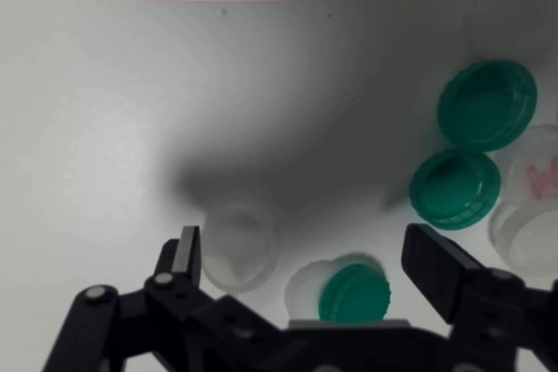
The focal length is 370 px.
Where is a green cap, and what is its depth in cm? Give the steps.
Location: (490, 94)
Edges: (439, 105), (535, 105)
Apparent size = 535 − 439 = 96 px
True size ≈ 4.2 cm
Depth = focal length × true size ÷ apparent size = 370 × 4.2 ÷ 96 = 16.2 cm
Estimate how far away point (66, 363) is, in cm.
8.1
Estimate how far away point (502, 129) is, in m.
0.177
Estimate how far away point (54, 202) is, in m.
0.183
